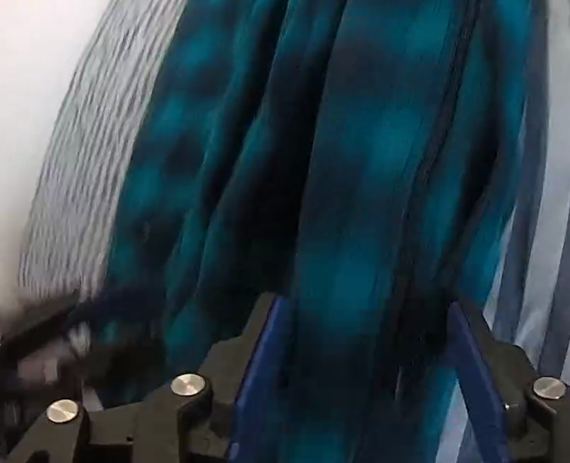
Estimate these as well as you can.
Work out how far the spot at pixel <556, 309> is from the camera's viewpoint. A rough figure will do. Say it as you would aloud. Answer: Thirteen centimetres
Depth check: is the spot at pixel <29, 71> in front of the spot at pixel <474, 110> from the camera's point of view? Answer: No
Find the depth of the spot at pixel <567, 83>. A rough figure will do. Say it as you would aloud. Answer: Fourteen centimetres
